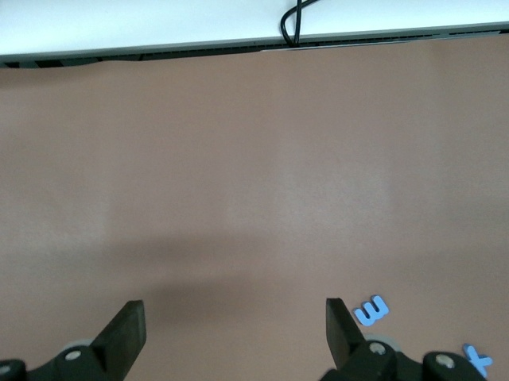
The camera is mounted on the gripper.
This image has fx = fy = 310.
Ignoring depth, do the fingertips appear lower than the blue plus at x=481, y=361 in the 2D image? Nope.
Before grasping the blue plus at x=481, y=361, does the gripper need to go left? Nope.
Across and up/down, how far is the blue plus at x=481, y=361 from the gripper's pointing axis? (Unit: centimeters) 27.8 cm to the right, 16.2 cm down.
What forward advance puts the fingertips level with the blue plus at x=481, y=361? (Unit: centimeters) 17.6 cm.
